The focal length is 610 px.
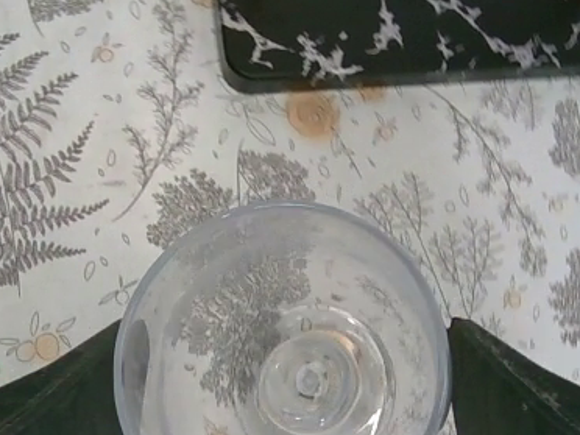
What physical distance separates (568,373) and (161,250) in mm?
229

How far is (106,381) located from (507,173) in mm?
294

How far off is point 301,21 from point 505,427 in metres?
0.277

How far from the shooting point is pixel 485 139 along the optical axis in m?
0.358

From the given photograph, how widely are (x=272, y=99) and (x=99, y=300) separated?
14.2 cm

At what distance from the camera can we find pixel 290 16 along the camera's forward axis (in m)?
0.337

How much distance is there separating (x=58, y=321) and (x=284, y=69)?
0.172 meters

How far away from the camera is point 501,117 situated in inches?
14.33

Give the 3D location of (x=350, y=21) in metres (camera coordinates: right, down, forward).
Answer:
(0.033, -0.108, 0.342)

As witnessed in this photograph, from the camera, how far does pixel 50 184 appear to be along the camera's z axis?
0.312m

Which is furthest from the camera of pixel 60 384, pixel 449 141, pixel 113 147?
pixel 449 141

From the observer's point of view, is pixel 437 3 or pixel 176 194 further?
pixel 437 3

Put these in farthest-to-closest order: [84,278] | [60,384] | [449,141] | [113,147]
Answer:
[449,141] → [113,147] → [84,278] → [60,384]

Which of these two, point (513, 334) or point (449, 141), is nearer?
point (513, 334)

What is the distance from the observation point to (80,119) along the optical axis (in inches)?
12.76

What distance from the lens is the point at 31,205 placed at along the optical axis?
0.308 meters

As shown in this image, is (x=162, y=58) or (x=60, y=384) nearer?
(x=60, y=384)

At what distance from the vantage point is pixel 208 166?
0.328m

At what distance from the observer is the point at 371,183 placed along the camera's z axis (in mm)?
340

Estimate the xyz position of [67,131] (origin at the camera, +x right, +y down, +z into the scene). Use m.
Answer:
(-0.115, -0.044, 0.321)

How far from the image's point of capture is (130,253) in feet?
1.014

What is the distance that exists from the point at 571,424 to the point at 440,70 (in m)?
0.289

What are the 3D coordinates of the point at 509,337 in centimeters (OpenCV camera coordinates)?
(11.9, 6.5, 32.7)
